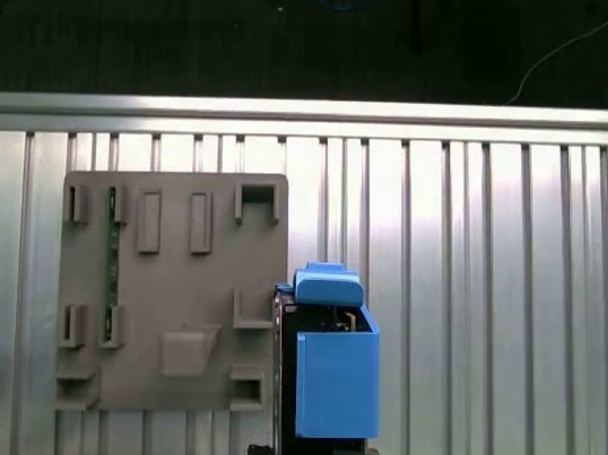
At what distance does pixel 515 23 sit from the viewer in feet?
4.577

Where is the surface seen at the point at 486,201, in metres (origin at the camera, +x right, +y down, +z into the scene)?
(0.176, -0.025, 0.509)

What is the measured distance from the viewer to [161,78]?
1.302m

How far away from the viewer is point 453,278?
0.499 m

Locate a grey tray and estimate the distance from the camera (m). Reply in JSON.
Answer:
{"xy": [174, 292], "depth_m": 0.467}

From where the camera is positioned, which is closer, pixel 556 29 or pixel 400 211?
pixel 400 211

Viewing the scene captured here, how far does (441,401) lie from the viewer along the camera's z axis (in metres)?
0.486

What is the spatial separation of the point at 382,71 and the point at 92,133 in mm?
1002

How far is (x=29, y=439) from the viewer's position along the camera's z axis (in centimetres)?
45.3

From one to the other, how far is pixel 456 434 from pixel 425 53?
3.619ft

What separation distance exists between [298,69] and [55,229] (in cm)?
97.4

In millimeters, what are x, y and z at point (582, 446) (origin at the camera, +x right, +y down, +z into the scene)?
(265, 209, 493)

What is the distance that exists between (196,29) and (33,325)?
1.043m

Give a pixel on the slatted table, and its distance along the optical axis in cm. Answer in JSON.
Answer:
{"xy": [496, 318], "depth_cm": 49.8}

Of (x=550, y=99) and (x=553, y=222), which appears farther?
(x=550, y=99)

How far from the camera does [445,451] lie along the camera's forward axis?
482 mm

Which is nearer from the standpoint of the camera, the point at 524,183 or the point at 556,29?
the point at 524,183

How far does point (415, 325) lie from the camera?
491 mm

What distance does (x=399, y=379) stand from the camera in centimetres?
48.5
